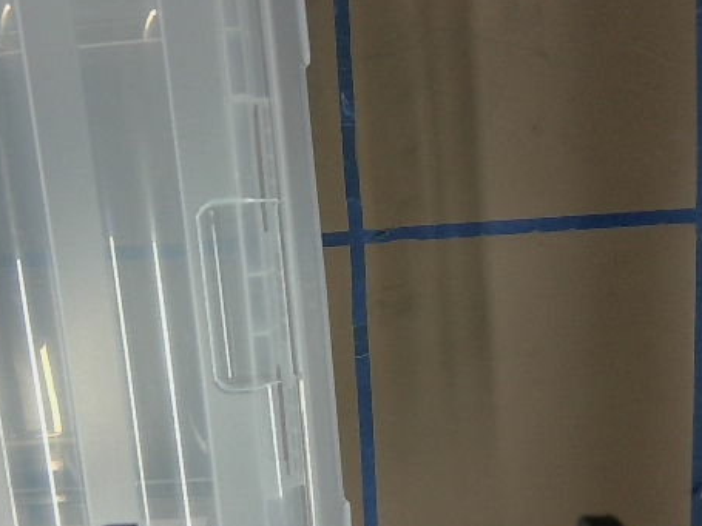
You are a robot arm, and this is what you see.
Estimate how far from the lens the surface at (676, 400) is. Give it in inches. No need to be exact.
It's 21 in away.
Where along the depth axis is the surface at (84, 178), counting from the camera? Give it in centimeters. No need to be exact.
It's roughly 40 cm from the lens.
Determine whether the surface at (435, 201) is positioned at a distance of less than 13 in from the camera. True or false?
False
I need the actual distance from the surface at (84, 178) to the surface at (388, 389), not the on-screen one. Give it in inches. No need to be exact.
Around 10 in.
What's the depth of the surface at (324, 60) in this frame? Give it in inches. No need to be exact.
The camera is 19 in from the surface at (324, 60).
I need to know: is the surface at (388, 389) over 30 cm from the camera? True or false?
True
